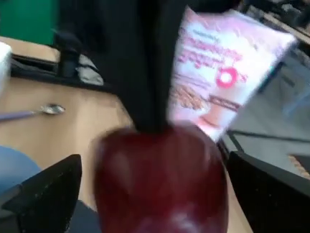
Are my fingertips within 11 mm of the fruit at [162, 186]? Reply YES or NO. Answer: NO
